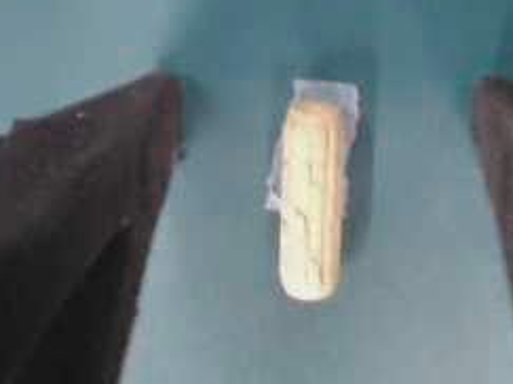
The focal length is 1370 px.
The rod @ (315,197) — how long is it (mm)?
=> Approx. 30 mm.
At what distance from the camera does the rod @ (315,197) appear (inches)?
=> Approx. 7 in.
